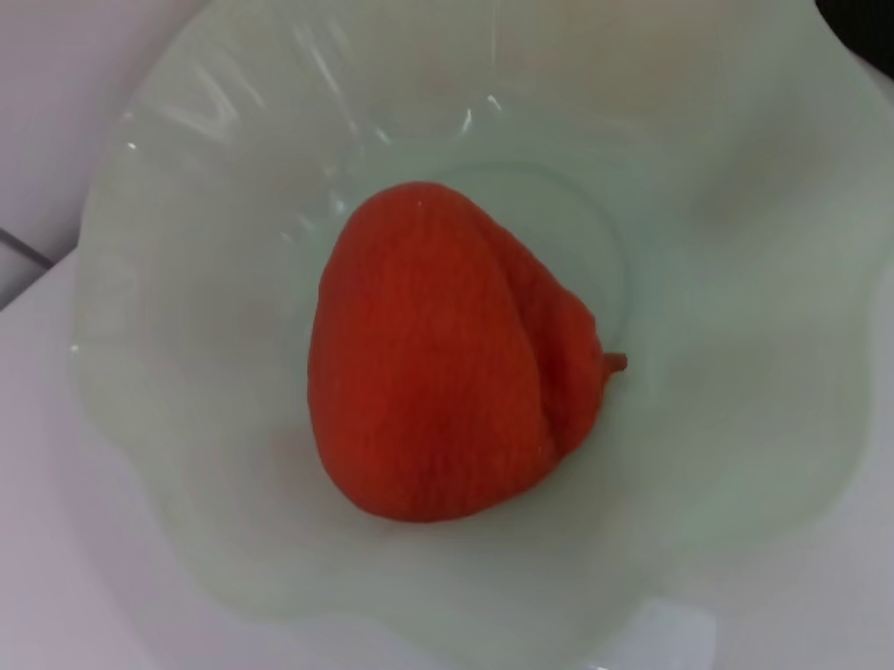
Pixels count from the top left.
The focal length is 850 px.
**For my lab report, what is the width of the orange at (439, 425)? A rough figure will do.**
3 inches

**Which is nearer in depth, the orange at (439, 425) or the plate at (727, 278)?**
The orange

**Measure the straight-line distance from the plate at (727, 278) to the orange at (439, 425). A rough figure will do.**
4 inches

